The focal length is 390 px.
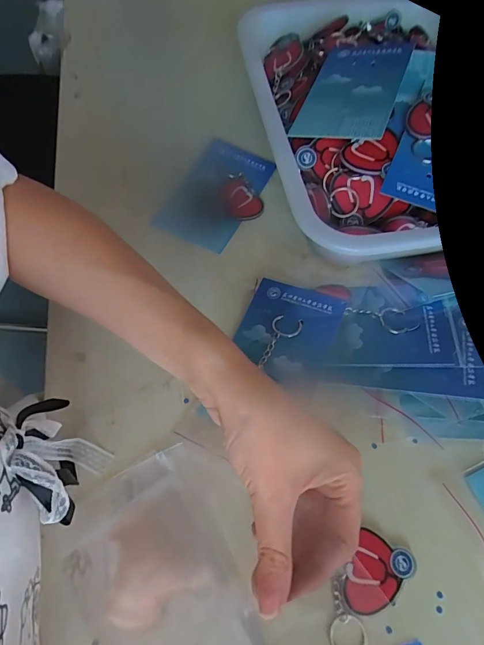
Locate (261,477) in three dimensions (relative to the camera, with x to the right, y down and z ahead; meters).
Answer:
(0.010, 0.080, 0.199)

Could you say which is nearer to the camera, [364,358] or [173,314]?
[173,314]

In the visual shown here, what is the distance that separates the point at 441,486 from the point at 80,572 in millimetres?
264

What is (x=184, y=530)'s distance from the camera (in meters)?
0.28

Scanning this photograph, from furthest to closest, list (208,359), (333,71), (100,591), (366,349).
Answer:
(333,71), (366,349), (100,591), (208,359)

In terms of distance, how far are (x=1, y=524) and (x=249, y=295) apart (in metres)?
0.24

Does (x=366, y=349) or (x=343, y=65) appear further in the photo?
(x=343, y=65)

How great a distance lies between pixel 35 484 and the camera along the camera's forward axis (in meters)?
0.19

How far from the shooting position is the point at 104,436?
0.980 feet

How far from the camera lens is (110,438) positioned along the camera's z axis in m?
0.30

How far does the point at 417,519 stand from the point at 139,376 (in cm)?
23.9

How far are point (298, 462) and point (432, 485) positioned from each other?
15.5 centimetres

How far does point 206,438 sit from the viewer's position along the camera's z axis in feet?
0.98

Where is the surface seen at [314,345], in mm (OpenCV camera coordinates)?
(59, 19, 316)

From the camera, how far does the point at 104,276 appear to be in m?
0.24

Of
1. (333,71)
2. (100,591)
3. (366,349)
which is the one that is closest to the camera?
(100,591)

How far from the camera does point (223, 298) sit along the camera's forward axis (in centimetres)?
35.5

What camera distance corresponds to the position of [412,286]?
0.34 metres

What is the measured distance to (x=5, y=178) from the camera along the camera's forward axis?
0.25 metres

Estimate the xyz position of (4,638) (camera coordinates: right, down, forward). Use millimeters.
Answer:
(-108, 143, 175)

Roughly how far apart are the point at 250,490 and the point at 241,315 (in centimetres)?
17.3

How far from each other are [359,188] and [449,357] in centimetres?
15.1

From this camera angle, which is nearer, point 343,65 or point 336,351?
point 336,351
